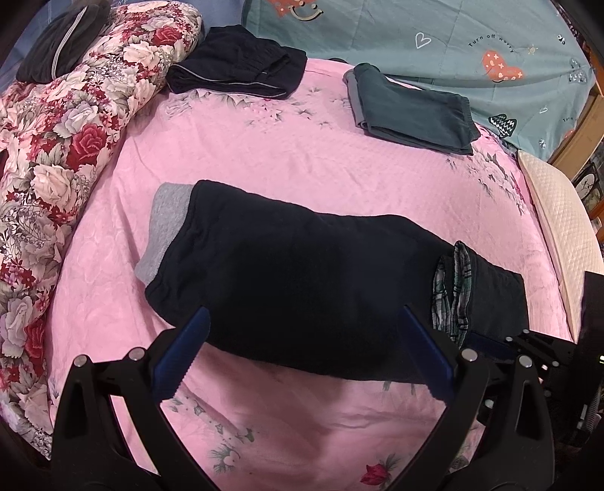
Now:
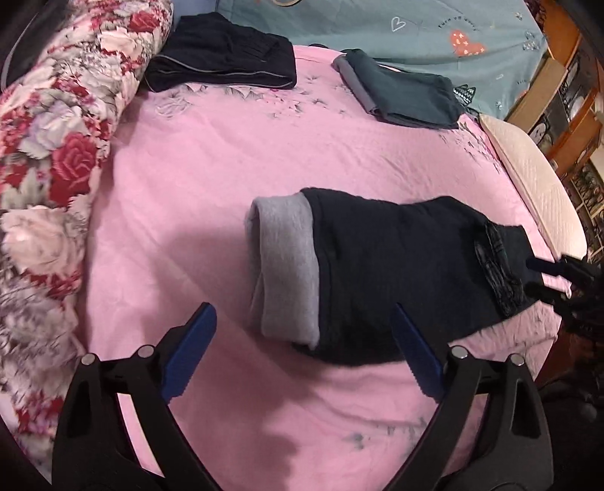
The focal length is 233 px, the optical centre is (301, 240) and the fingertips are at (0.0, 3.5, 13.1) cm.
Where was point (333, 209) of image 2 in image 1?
[205, 198]
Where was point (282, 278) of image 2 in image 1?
[152, 238]
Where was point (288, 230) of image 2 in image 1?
[167, 207]
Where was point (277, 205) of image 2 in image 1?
[170, 189]
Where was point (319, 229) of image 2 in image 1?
[191, 212]
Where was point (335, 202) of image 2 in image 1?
[211, 192]
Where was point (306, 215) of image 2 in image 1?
[185, 199]
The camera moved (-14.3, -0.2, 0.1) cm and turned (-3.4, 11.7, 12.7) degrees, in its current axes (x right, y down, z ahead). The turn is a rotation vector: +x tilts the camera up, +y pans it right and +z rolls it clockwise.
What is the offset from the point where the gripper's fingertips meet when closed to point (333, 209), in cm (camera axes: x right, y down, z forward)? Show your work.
In image 1: (205, 198)
Lens distortion: small
With the camera's turn undone = (205, 198) rotated by (3.4, -11.7, -12.7) degrees = (132, 209)
Parallax in x = 132 − 333 = -201 px
Pixels from centre = 132 − 301 = -169 px
Depth = (focal length × move right − pixels from centre × move ahead) ÷ parallax = (233 × (-14.3) − (-169) × 0.1) ÷ (-201) = (-3331.9 − (-16.9)) ÷ (-201) = -3315 ÷ (-201) = 16.5 cm
Right of the camera = (x − centre x) × depth ÷ focal length = (333 − 301) × 16.5 ÷ 233 = 2.3 cm
Down from the camera = (y − centre y) × depth ÷ focal length = (209 − 240) × 16.5 ÷ 233 = -2.2 cm
From the fingertips = (right, down, depth) − fingertips = (2.3, -2.2, 16.5) − (0.0, 3.5, 13.1) = (2.3, -5.7, 3.4) cm
Between the fingers? no
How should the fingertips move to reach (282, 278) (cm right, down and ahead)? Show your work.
In image 1: (152, 238)
Lens distortion: too large to triangulate
Estimated depth ≈ 13.8 cm
Right of the camera = (x − centre x) × depth ÷ focal length = (282 − 301) × 13.8 ÷ 233 = -1.1 cm
Down from the camera = (y − centre y) × depth ÷ focal length = (278 − 240) × 13.8 ÷ 233 = 2.3 cm
From the fingertips = (right, down, depth) − fingertips = (-1.1, 2.3, 13.8) − (0.0, 3.5, 13.1) = (-1.1, -1.2, 0.7) cm
Between the fingers? maybe
